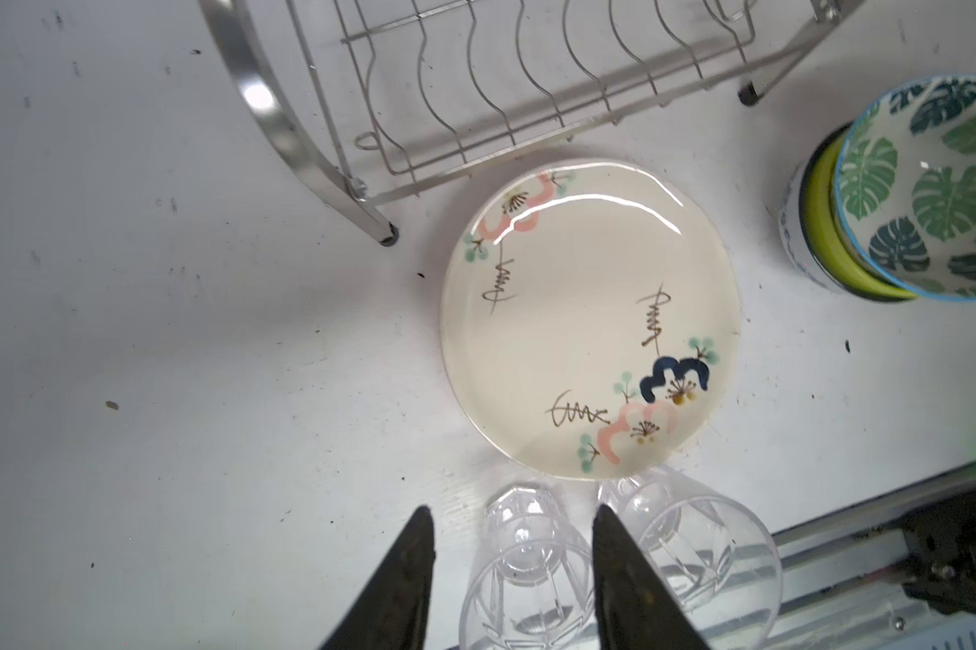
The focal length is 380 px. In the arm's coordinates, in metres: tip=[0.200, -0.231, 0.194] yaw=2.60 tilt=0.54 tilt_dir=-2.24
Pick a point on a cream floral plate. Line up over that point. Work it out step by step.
Cream floral plate: at (588, 319)
Going straight down, the gripper lands at: (488, 407)
Gap right in the picture ≈ 0.070 m
Gap up in the picture ≈ 0.055 m
Picture right, in the arm's axes = (cos(yaw), sin(yaw)) = (cos(2.60), sin(2.60)) = (-0.857, 0.516)
Picture up, in the arm's axes = (-sin(yaw), cos(yaw)) = (-0.516, -0.857)
Move = gap right × picture right + gap up × picture up = 0.070 × (-0.857, 0.516) + 0.055 × (-0.516, -0.857) = (-0.088, -0.011) m
New position = tip + move = (0.200, -0.231) + (-0.088, -0.011) = (0.112, -0.242) m
Distance to move = √((-0.088)² + (-0.011)²) = 0.089 m
Lined up before moving (within 0.02 m)? 0.089 ≥ 0.02, so no
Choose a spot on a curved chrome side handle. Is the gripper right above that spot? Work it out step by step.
Curved chrome side handle: at (251, 81)
Going straight down, the gripper lands at: (488, 407)
Gap right in the picture ≈ -0.093 m
Gap up in the picture ≈ 0.134 m
Picture right, in the arm's axes = (cos(yaw), sin(yaw)) = (cos(2.60), sin(2.60)) = (-0.857, 0.516)
Picture up, in the arm's axes = (-sin(yaw), cos(yaw)) = (-0.516, -0.857)
Move = gap right × picture right + gap up × picture up = -0.093 × (-0.857, 0.516) + 0.134 × (-0.516, -0.857) = (0.011, -0.163) m
New position = tip + move = (0.200, -0.231) + (0.011, -0.163) = (0.211, -0.394) m
Distance to move = √(0.011² + (-0.163)²) = 0.163 m
Lined up (within 0.02 m)? 0.163 ≥ 0.02, so no
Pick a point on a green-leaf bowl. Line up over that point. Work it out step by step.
Green-leaf bowl: at (941, 167)
Going straight down, the gripper lands at: (488, 407)
Gap right in the picture ≈ 0.295 m
Gap up in the picture ≈ 0.147 m
Picture right, in the arm's axes = (cos(yaw), sin(yaw)) = (cos(2.60), sin(2.60)) = (-0.857, 0.516)
Picture up, in the arm's axes = (-sin(yaw), cos(yaw)) = (-0.516, -0.857)
Move = gap right × picture right + gap up × picture up = 0.295 × (-0.857, 0.516) + 0.147 × (-0.516, -0.857) = (-0.329, 0.026) m
New position = tip + move = (0.200, -0.231) + (-0.329, 0.026) = (-0.129, -0.205) m
Distance to move = √((-0.329)² + 0.026²) = 0.330 m
Lined up before moving (within 0.02 m)? 0.330 ≥ 0.02, so no
